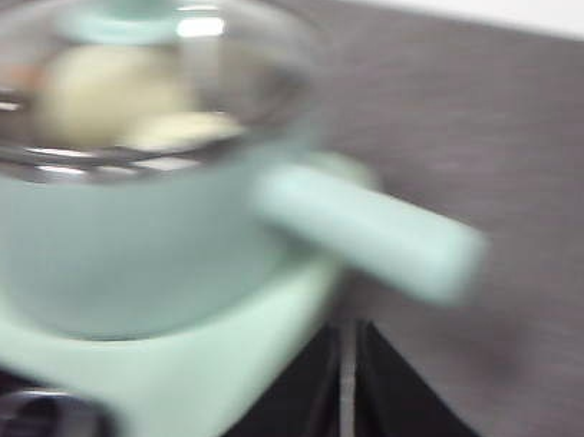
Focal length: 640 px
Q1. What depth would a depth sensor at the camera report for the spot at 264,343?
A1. Approximately 26.9 centimeters

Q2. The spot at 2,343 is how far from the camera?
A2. Approximately 27.2 centimeters

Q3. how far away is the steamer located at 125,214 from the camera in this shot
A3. Approximately 23.0 centimeters

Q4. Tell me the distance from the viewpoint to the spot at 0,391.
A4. Approximately 25.2 centimeters

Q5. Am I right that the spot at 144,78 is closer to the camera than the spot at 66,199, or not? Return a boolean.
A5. False

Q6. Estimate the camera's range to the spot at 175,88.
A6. Approximately 31.5 centimeters

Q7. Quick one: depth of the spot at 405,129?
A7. Approximately 50.3 centimeters

